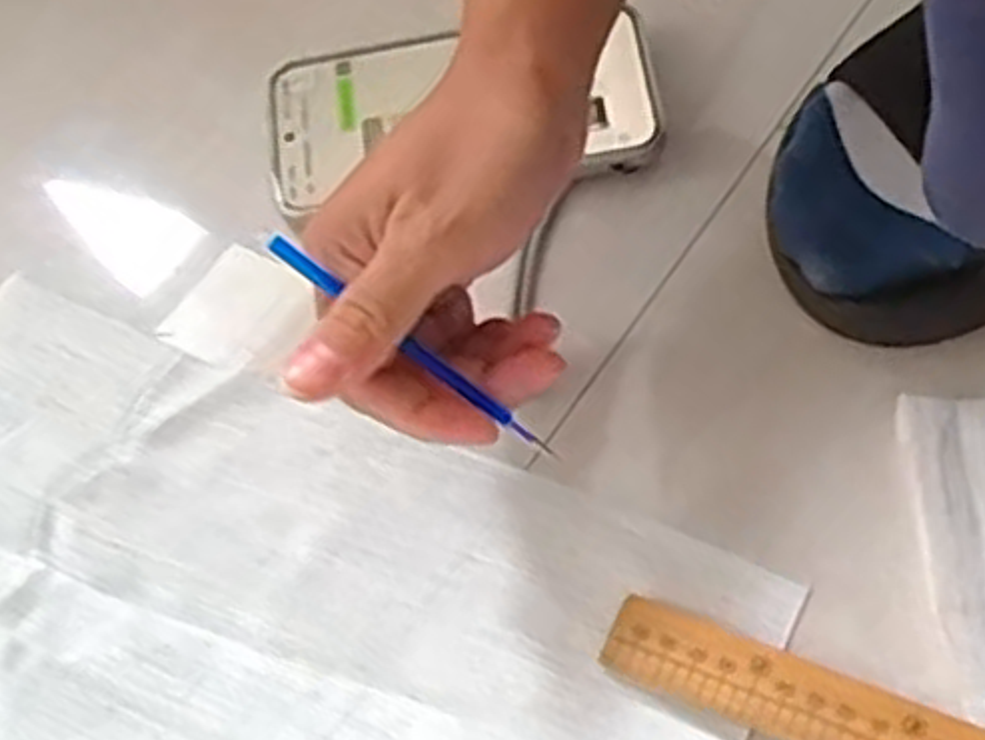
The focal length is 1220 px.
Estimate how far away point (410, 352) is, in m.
0.354
